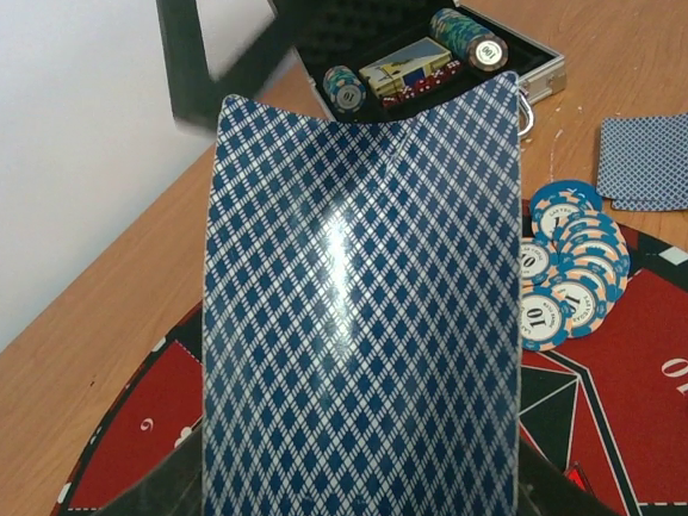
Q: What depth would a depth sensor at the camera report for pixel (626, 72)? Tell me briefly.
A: The camera is 40.5 cm from pixel (626, 72).
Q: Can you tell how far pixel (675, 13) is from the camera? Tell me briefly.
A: 43.1 cm.
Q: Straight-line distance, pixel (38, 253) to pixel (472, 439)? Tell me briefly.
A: It comes to 60.3 cm.
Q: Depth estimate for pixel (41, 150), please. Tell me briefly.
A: That's 51.1 cm.
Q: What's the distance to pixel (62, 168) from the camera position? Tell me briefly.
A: The camera is 53.2 cm from pixel (62, 168).
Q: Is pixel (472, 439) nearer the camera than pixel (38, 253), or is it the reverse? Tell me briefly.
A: It looks like pixel (472, 439) is nearer.
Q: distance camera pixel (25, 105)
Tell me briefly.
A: I'd say 49.1 cm.
